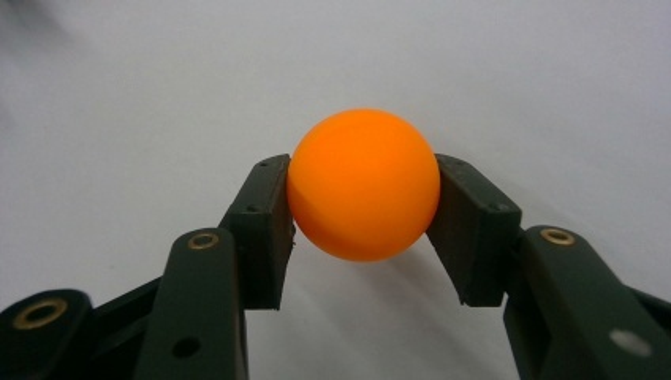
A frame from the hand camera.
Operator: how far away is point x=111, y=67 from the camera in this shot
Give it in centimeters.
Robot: 21.5 cm, roughly.
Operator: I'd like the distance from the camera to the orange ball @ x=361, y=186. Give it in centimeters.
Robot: That's 8.2 cm.
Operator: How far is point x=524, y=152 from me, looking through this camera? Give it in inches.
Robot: Looks like 5.5 in.
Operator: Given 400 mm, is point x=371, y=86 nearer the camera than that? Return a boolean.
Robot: True
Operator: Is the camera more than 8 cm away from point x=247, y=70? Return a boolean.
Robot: True
